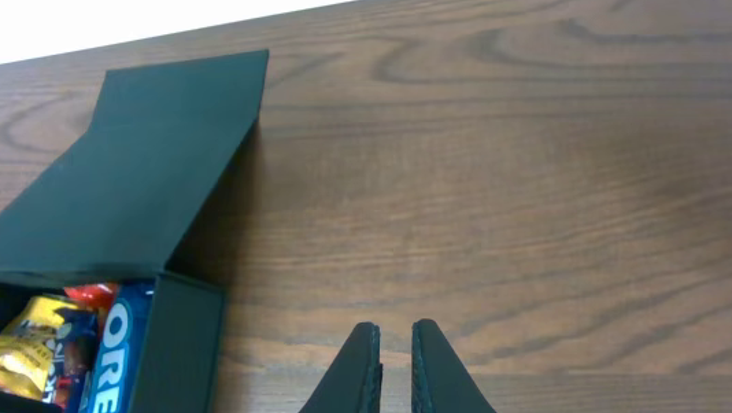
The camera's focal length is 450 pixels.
depth of the point at column 365, row 151
Answer in mm.
383

How far into the scene is the point at column 87, row 327, counting from the camera? Answer in mm.
325

Give me the range from the camera to the point at column 45, row 191. Answer in mm.
402

